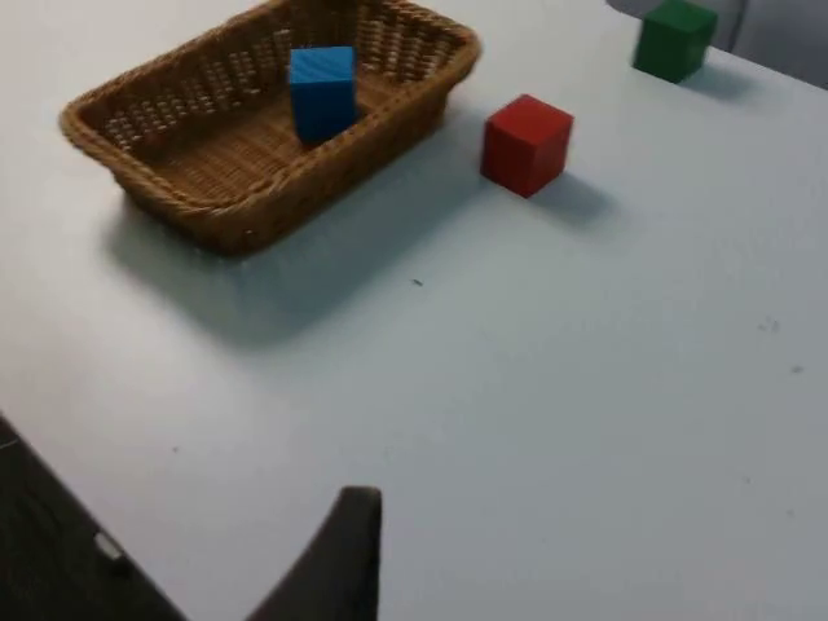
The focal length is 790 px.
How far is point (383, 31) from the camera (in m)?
0.69
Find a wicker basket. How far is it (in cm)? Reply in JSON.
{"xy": [190, 130], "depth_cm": 65.5}
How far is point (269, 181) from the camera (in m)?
0.52
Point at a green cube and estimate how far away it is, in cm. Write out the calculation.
Position in the image: (679, 29)
Endpoints: (641, 28), (705, 51)
Size in the image = sqrt((705 - 641)^2 + (51 - 28)^2) = 68 px
True size: about 6.2 cm
Distance from the camera = focal length * true size / size in the image = 790 * 6.2 / 68 = 72.0 cm
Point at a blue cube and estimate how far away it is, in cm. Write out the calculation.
Position in the image: (324, 93)
Endpoints: (291, 96), (354, 93)
Size in the image = sqrt((354 - 291)^2 + (96 - 93)^2) = 63 px
True size: about 4.9 cm
Distance from the camera = focal length * true size / size in the image = 790 * 4.9 / 63 = 61.4 cm
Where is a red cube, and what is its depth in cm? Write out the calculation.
Position in the image: (527, 132)
Endpoints: (505, 186), (546, 103)
Size in the image = sqrt((546 - 505)^2 + (186 - 103)^2) = 93 px
True size: about 6.8 cm
Distance from the camera = focal length * true size / size in the image = 790 * 6.8 / 93 = 57.8 cm
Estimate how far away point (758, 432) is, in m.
0.46
